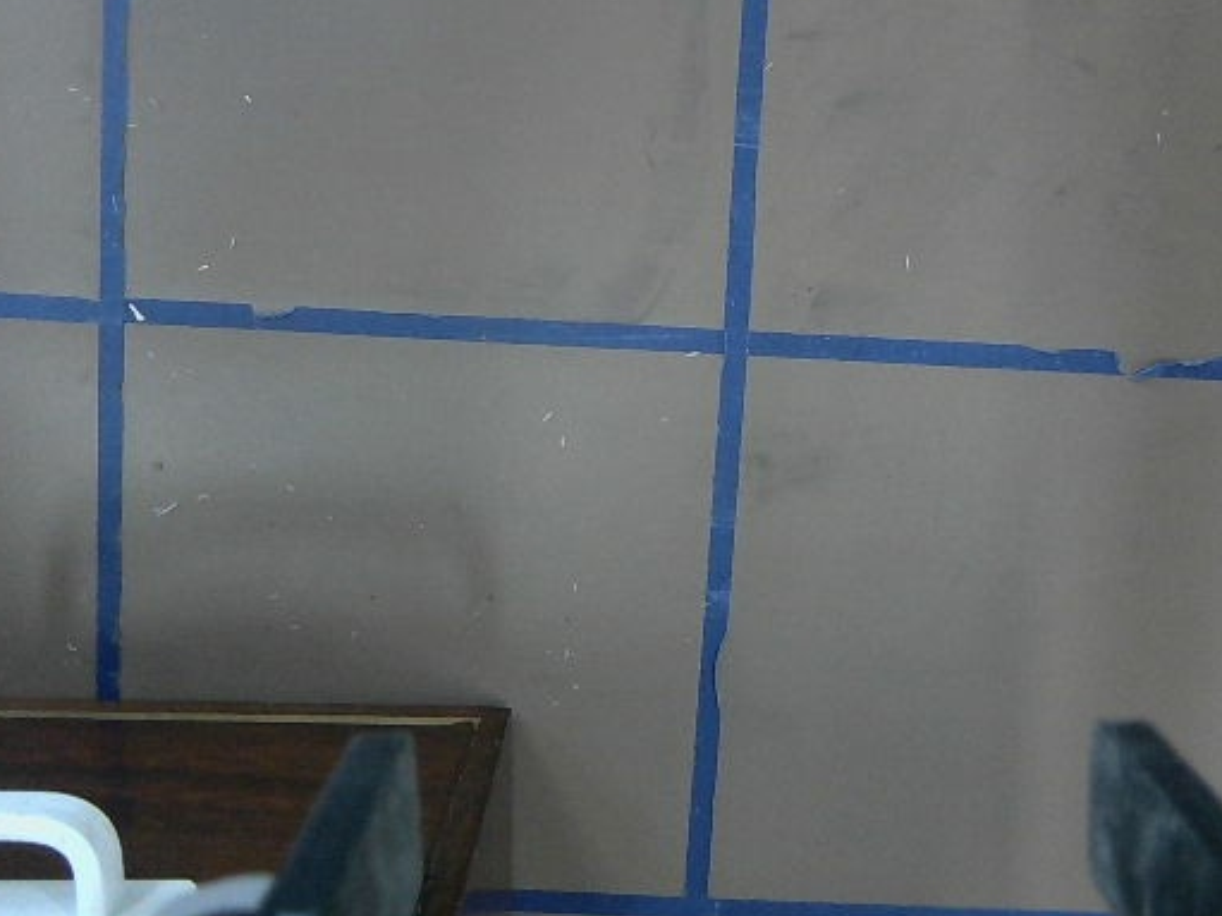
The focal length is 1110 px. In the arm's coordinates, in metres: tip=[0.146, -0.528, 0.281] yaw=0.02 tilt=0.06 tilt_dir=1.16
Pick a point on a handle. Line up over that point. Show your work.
Handle: at (53, 821)
Spot straight below the gripper: (680, 460)
Gap right in the image: about -0.162 m
Gap up in the image: about -0.061 m
Image right, in the arm's axes = (cos(yaw), sin(yaw)) = (cos(0.02), sin(0.02)) = (1.000, 0.020)
Image up, in the arm's axes = (-sin(yaw), cos(yaw)) = (-0.020, 1.000)
Move = gap right * image right + gap up * image up = -0.162 * (1.000, 0.020) + (-0.061) * (-0.020, 1.000) = (-0.161, -0.064) m
New position = tip + move = (0.146, -0.528) + (-0.161, -0.064) = (-0.015, -0.592) m
Length of the move = sqrt((-0.161)^2 + (-0.064)^2) = 0.173 m
Lined up already (within 0.02 m)? 0.173 >= 0.02, so no
